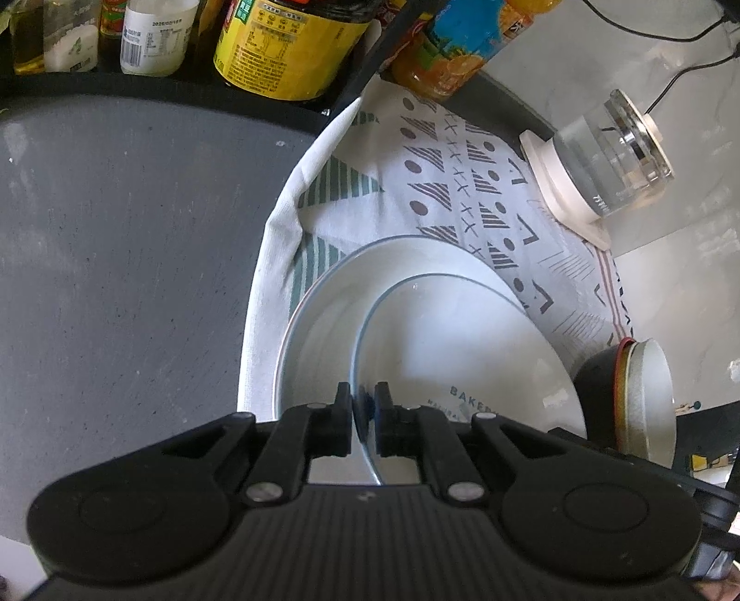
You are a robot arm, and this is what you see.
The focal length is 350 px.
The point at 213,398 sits 166mm from the camera.
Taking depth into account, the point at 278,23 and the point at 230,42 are 43mm apart.
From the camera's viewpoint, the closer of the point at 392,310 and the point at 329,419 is the point at 329,419.
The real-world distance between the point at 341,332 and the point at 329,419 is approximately 73mm.
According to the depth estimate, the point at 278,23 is 150mm from the camera.
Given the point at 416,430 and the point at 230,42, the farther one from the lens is the point at 230,42.
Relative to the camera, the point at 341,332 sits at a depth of 173mm.
